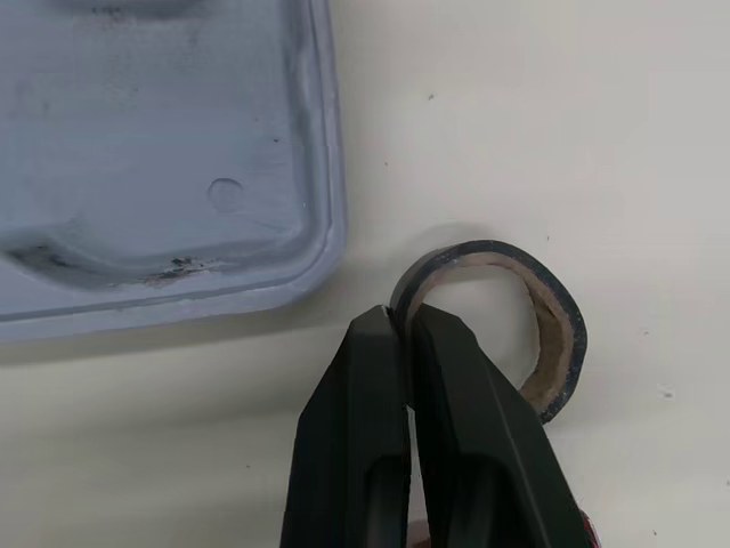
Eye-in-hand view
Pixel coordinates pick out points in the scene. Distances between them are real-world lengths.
the spot at pixel (407,59)–the spot at pixel (465,17) distance = 0.7 inches.
depth reading for the spot at pixel (163,321) = 3.5 inches.
distance from camera to the spot at pixel (407,59) = 3.9 inches.
